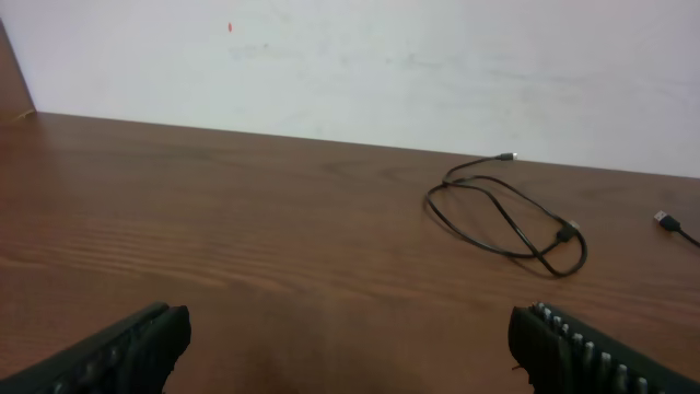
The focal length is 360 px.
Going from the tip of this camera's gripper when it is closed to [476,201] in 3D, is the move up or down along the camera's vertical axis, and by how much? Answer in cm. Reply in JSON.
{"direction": "up", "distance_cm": 2.8}

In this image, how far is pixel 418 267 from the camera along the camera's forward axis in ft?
1.19

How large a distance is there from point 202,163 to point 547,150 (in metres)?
0.56

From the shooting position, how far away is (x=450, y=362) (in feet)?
0.90

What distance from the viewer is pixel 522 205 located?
0.49 meters

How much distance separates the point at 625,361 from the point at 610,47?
0.63 metres

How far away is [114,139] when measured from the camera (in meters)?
0.55

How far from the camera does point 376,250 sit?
1.249 ft

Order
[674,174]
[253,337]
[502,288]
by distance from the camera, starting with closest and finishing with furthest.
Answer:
1. [253,337]
2. [502,288]
3. [674,174]

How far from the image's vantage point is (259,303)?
0.31 m

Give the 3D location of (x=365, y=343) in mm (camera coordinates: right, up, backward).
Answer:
(10, -116, -283)

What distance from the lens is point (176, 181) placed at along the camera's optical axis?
18.24 inches

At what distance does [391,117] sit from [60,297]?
481 mm

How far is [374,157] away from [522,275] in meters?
0.29

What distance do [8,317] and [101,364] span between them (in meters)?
0.31

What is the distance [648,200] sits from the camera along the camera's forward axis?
537 mm

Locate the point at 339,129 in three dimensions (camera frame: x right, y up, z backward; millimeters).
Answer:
(-22, 116, -607)

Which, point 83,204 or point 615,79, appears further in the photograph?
point 615,79

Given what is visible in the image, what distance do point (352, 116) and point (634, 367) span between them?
561 mm

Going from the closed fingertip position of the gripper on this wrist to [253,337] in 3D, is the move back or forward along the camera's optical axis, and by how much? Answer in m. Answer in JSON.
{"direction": "forward", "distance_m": 0.182}

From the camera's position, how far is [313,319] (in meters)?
0.30

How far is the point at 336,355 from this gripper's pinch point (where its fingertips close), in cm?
19.6

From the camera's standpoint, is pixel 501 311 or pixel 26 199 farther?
pixel 26 199

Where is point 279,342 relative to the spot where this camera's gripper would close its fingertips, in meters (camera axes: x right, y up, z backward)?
(-0.056, -0.079, -0.180)

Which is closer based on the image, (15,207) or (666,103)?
(15,207)

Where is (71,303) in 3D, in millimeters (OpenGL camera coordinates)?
(-230, -87, -287)

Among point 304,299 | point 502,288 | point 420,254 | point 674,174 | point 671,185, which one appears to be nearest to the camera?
point 304,299
